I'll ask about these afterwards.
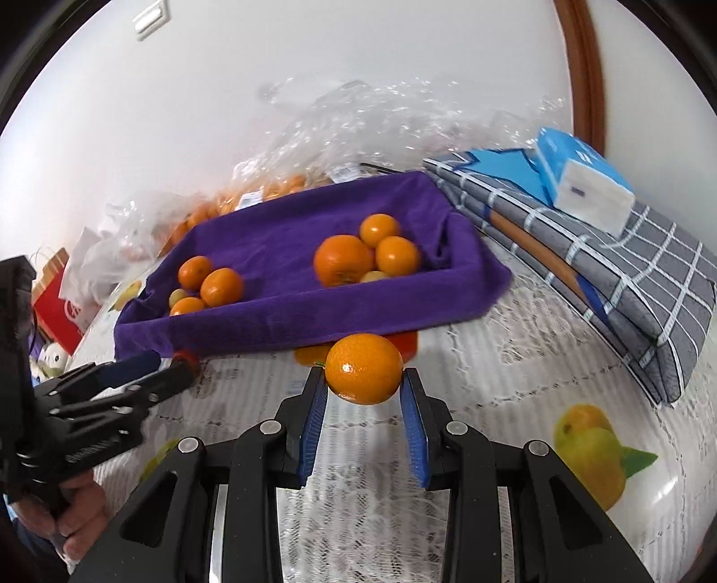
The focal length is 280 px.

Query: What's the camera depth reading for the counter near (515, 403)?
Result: Roughly 12.4 centimeters
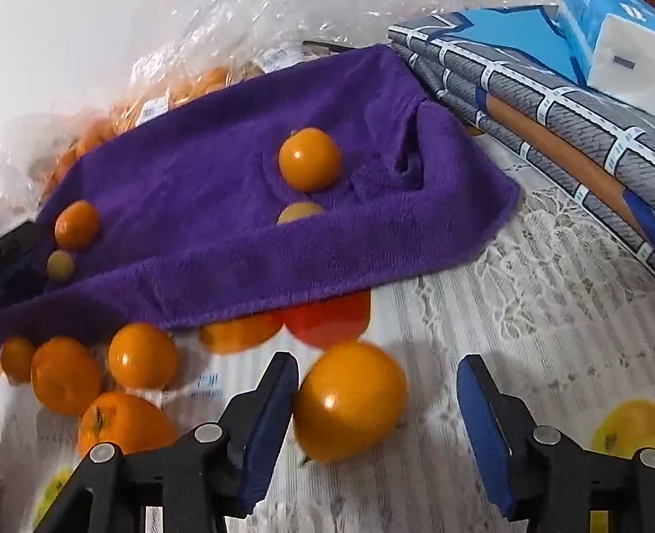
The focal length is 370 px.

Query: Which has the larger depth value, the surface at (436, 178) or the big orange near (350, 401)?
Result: The surface at (436, 178)
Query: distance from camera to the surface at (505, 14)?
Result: Roughly 23.7 centimeters
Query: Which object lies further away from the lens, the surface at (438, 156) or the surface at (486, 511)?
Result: The surface at (438, 156)
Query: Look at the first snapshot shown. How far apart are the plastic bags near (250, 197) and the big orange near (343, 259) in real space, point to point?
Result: Roughly 29.8 centimeters
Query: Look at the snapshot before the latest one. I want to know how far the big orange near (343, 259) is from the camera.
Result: Roughly 18.7 centimeters
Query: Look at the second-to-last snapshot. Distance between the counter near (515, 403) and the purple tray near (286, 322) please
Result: Roughly 14.4 centimeters
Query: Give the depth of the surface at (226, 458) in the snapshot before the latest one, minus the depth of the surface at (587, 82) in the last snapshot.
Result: -10.2 centimeters
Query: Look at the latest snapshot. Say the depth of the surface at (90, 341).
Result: Roughly 18.0 centimeters
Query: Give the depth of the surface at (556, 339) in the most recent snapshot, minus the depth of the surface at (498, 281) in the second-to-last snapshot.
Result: -6.6 centimeters
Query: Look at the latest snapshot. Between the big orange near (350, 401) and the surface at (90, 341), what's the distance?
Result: Roughly 16.3 centimeters
